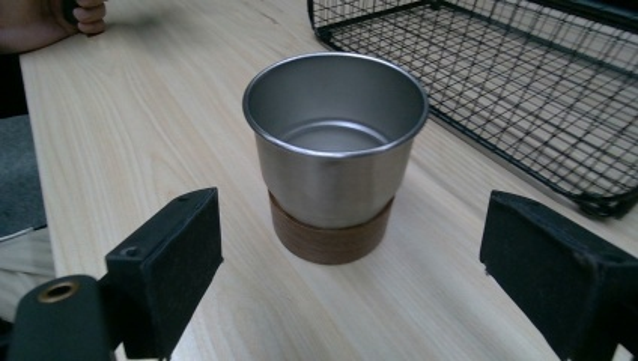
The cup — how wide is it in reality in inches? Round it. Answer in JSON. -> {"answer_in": 3}
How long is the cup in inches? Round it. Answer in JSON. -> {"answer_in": 4}
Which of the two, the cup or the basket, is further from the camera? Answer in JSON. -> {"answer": "basket"}
